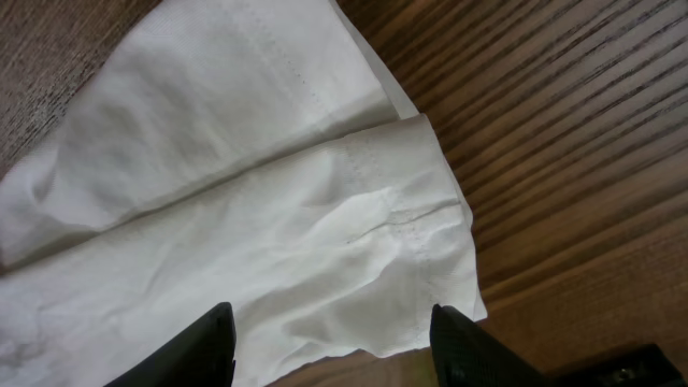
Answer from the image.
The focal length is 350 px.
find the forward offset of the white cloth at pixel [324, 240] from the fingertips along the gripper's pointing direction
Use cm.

Around 5.7 cm

